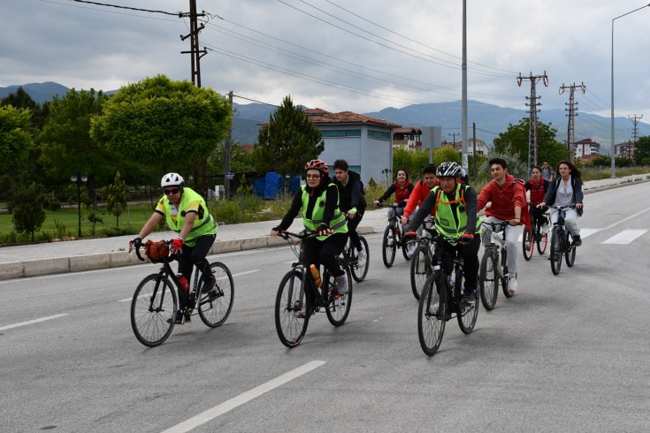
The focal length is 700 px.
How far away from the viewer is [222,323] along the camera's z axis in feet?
24.7

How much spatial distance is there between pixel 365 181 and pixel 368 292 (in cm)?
5481

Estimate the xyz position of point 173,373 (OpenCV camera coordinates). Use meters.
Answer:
(-1.20, 1.24, 5.52)

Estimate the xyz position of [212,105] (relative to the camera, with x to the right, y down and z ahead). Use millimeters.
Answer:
(-3895, -3849, 24130)

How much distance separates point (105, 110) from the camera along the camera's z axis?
88.6ft

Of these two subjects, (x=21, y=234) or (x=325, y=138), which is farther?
(x=325, y=138)

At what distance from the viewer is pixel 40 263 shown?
12.1 m

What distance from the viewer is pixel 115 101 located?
26696mm

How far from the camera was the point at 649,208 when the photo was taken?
88.0 ft

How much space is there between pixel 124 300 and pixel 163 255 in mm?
3008

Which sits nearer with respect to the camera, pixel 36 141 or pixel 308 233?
pixel 308 233

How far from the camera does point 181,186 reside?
22.3 ft

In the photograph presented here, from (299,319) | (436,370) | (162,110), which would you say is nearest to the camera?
(436,370)

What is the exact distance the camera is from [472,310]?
22.8 feet

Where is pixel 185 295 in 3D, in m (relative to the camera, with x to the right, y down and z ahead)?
(-1.37, 0.78, 6.82)

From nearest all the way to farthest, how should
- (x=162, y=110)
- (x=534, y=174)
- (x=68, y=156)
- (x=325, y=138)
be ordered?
(x=534, y=174)
(x=162, y=110)
(x=68, y=156)
(x=325, y=138)

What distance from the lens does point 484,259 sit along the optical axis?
26.0 ft

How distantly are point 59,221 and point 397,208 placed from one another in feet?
77.4

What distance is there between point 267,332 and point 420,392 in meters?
2.47

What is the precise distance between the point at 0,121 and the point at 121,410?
16284mm

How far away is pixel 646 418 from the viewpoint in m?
4.44

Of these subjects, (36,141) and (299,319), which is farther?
(36,141)

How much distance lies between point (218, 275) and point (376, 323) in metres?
1.77
